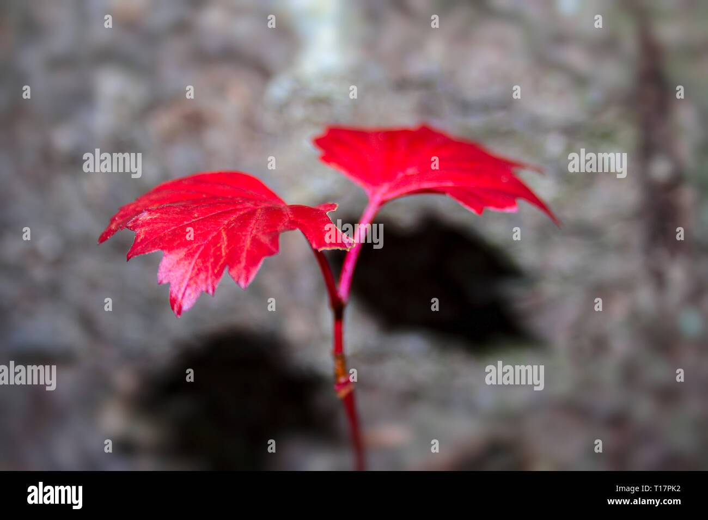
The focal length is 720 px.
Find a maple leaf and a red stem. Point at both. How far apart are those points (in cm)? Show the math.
Maple leaf: at (217, 231), depth ≈ 13.6 cm
Red stem: at (340, 360), depth ≈ 15.6 cm
Offset in the image plane ≈ 3.5 cm
Depth offset = 15.6 - 13.6 = 2.0 cm
Distance = √(offset in the image plane² + depth offset²) = √(3.5² + 2.0²) = 4.0 cm
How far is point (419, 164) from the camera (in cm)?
16.4
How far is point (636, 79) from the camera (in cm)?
23.1
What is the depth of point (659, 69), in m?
0.232
